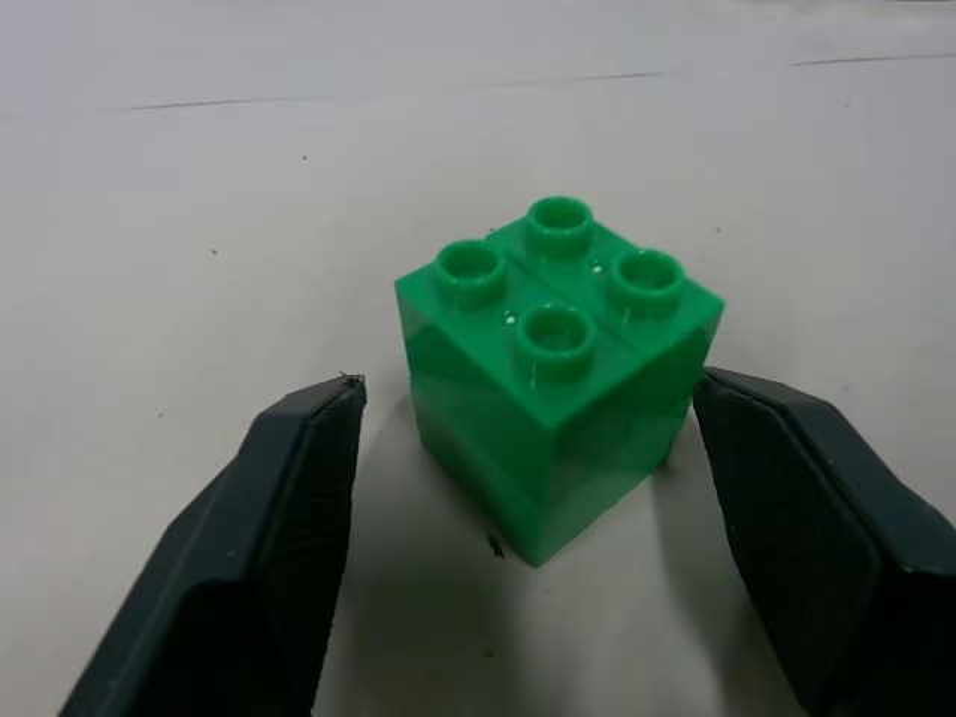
### Not the length, the width: how wide is the green cube?
4.9 centimeters

